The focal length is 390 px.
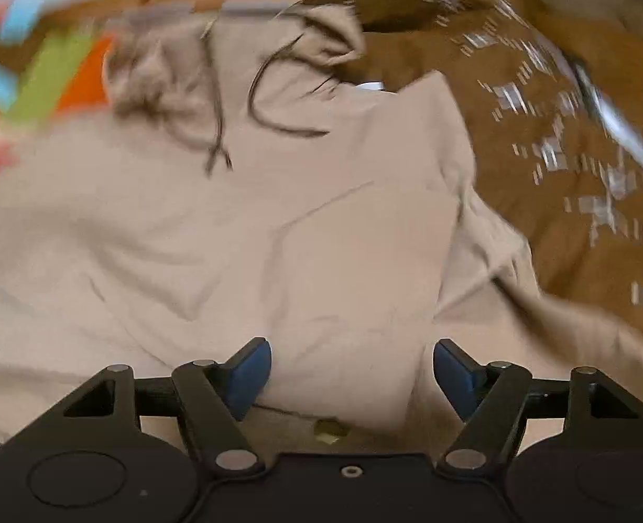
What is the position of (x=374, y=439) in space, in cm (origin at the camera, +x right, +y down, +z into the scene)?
(2.1, 7.6, 15.3)

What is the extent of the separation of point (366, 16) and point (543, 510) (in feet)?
1.870

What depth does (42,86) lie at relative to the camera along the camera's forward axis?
407mm

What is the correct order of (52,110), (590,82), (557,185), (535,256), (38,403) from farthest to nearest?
(52,110) > (590,82) > (557,185) > (535,256) > (38,403)

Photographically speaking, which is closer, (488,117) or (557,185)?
(557,185)

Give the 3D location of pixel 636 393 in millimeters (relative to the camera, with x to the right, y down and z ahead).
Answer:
(134, 59, 121)

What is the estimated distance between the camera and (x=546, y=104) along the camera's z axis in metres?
0.318

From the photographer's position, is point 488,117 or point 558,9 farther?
point 558,9

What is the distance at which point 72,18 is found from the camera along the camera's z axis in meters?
0.488

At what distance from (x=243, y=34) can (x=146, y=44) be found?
0.140 m

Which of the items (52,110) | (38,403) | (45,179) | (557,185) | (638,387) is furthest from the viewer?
(52,110)

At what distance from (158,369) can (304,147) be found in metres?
0.228

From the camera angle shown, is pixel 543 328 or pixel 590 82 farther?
pixel 590 82

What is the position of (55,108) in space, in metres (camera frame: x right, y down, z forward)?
(-0.366, -0.201, 0.410)

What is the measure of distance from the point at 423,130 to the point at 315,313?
0.183m

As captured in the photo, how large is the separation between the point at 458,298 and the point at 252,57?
30.5 cm

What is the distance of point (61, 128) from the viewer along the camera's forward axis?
385 mm

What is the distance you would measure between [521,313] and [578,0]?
547 millimetres

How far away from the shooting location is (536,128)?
0.307 metres

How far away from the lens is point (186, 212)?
29.9cm

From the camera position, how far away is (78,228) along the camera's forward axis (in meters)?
0.279

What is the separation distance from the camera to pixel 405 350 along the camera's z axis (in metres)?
0.187

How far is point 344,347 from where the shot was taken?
192mm
